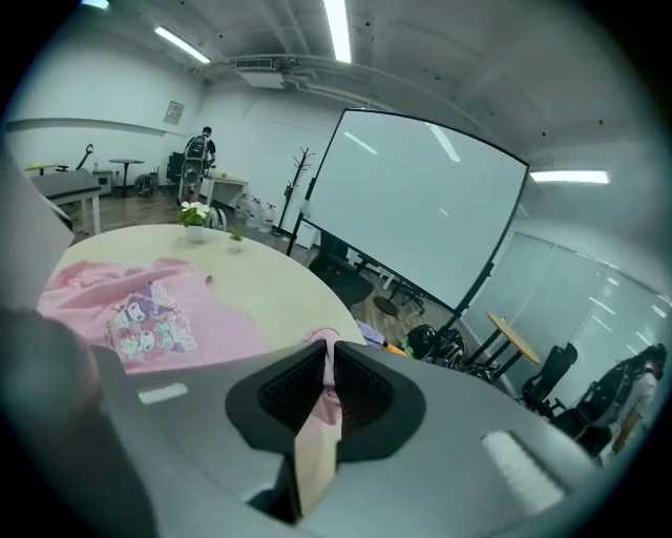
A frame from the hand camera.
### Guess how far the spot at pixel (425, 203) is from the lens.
About 0.73 m

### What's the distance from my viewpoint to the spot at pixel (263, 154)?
About 2.71 m

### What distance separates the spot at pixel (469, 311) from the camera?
About 2.90 m

